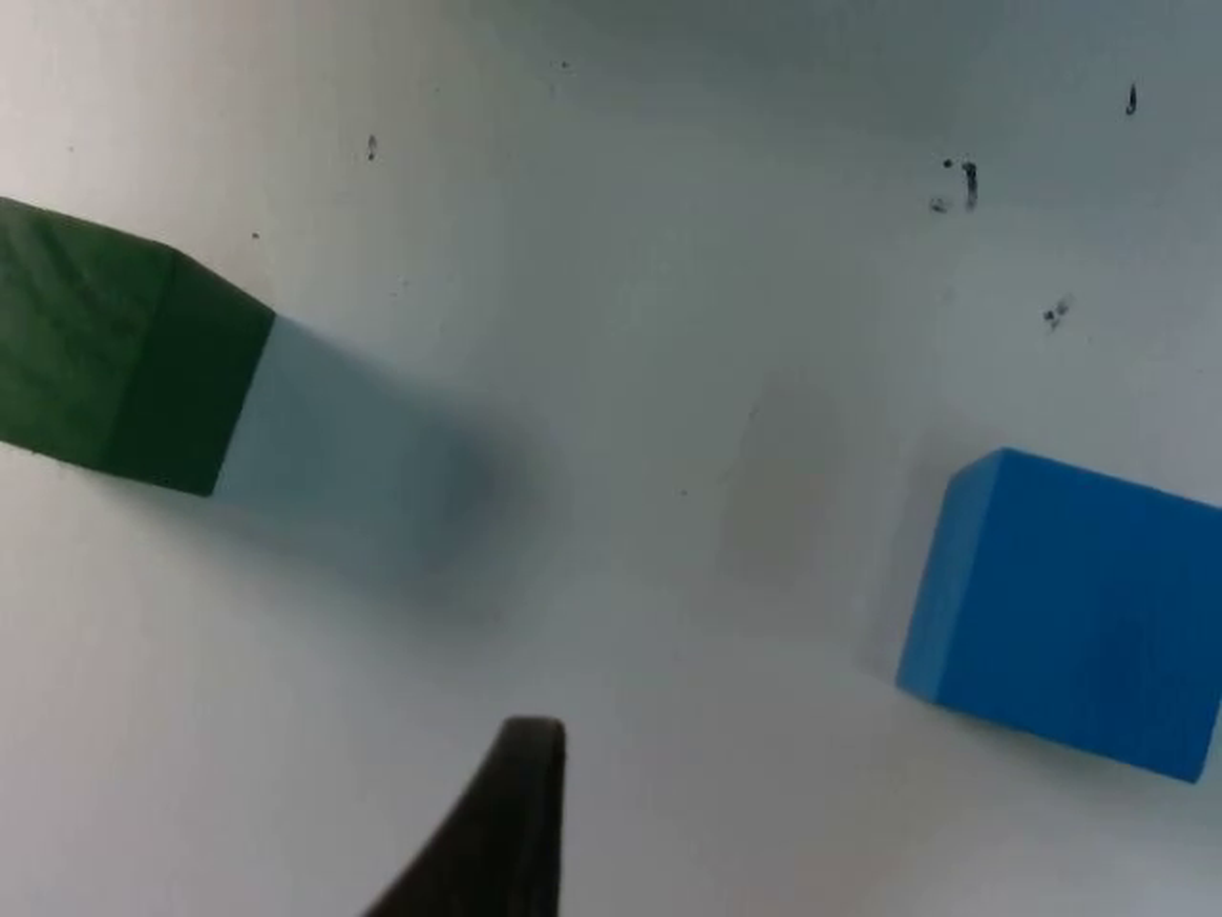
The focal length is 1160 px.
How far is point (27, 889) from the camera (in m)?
0.283
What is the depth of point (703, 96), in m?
0.291
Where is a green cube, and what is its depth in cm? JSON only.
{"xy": [113, 365], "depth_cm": 24.3}
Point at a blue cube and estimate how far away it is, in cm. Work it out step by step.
Position in the image: (1070, 608)
Edges: (1043, 737), (1117, 478)
Size in the image = sqrt((1117 - 1043)^2 + (737 - 478)^2) = 269 px
Actual size: about 5.1 cm
Depth = focal length * actual size / size in the image = 1160 * 5.1 / 269 = 22.0 cm
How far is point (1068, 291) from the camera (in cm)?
27.6
